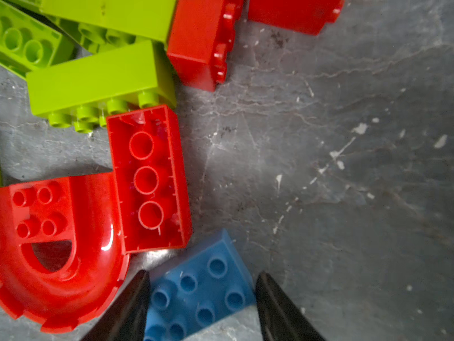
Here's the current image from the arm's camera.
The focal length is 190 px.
If every pixel's y is replaced by the image height minus y, which side of the red brick at pixel [149, 180] does the big red arch at pixel [60, 295] land on, left or right? Return JSON.
Answer:
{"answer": "left"}
If you rotated the image a full 360 degrees, which side of the lone blue brick at pixel [199, 292] would the big red arch at pixel [60, 295] be on, left or right? Return JSON.
Answer:
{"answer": "left"}
If this image were displayed normally, would the red brick at pixel [149, 180] show up on the right or left half? Return JSON.
Answer:
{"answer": "left"}
